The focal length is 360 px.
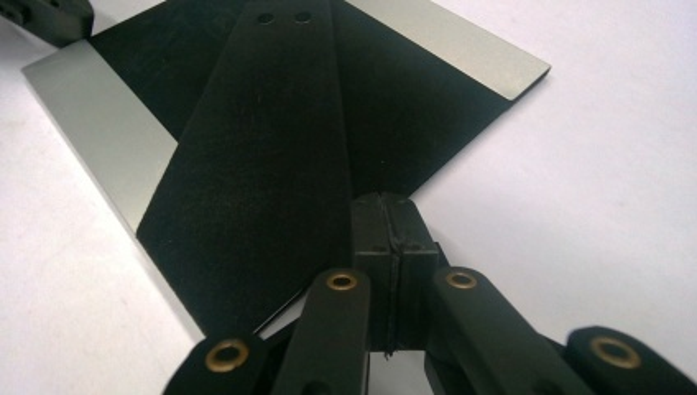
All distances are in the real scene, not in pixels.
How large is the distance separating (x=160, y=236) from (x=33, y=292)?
0.054 meters

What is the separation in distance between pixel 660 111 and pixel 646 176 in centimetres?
3.5

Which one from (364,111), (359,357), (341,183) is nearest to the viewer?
(359,357)

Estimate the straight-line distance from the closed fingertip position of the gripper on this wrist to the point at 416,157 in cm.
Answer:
2.8

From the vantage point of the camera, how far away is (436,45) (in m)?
0.155

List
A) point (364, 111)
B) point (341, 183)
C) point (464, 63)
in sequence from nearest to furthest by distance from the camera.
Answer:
point (341, 183) → point (364, 111) → point (464, 63)

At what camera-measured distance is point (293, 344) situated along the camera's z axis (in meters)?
0.053

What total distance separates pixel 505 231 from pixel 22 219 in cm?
16.3

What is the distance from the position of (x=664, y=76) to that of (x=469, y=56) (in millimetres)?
81

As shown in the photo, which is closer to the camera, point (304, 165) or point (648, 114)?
point (304, 165)

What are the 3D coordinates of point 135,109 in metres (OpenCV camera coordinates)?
(-0.079, -0.033, 0.132)

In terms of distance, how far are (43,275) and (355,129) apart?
0.110 metres

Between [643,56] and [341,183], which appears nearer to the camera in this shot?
[341,183]

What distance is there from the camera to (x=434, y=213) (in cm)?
12.0

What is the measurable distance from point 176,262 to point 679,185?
162mm

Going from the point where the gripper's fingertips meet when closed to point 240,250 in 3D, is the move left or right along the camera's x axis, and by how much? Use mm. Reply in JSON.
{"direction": "left", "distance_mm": 36}

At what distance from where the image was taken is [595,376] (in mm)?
50

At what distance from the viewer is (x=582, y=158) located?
129mm

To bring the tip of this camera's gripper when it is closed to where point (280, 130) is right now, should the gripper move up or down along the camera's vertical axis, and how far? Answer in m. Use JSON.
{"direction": "up", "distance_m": 0.028}

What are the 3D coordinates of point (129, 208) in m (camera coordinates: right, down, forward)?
(-0.073, 0.004, 0.119)

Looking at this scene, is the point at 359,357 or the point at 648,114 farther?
the point at 648,114

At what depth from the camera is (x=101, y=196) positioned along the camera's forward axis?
126 millimetres

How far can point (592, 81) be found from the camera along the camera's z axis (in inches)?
5.81

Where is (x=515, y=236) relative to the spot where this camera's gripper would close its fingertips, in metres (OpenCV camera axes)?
(0.045, 0.006, 0.002)

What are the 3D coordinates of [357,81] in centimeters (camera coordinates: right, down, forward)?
(0.4, -4.5, 13.9)

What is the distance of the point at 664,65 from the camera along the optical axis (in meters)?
0.151

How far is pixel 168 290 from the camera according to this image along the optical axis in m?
0.097
